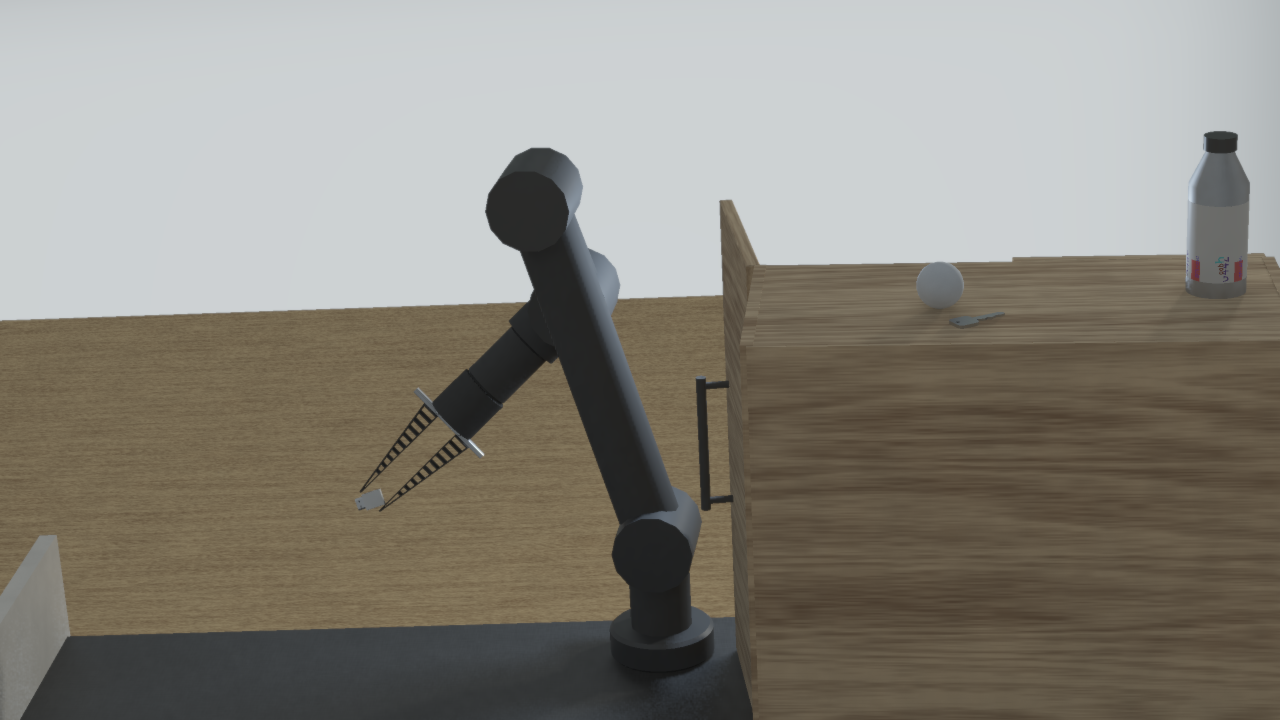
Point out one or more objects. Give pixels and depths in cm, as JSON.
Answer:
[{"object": "plug", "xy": [370, 500], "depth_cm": 278.0}, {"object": "key", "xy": [972, 321], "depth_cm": 219.5}]

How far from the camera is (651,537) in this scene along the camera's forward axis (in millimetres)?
2701

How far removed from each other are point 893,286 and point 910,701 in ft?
1.262

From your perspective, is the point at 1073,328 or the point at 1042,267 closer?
the point at 1073,328

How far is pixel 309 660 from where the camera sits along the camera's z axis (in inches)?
111.05

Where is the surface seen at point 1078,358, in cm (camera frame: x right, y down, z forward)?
(38.0, -0.1, 214.2)

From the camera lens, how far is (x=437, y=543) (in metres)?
5.429

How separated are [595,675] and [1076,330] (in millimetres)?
817

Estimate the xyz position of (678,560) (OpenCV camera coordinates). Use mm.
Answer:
(42, 219, 2706)

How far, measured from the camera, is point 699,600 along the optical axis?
5.088m

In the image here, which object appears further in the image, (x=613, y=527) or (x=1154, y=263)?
(x=613, y=527)

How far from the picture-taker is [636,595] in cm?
275.3

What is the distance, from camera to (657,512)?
271.0cm

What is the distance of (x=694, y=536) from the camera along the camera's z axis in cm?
273.5

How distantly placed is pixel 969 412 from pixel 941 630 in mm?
213

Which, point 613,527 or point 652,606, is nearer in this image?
point 652,606

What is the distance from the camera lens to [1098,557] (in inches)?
86.71

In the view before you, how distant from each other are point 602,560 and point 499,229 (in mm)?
2756
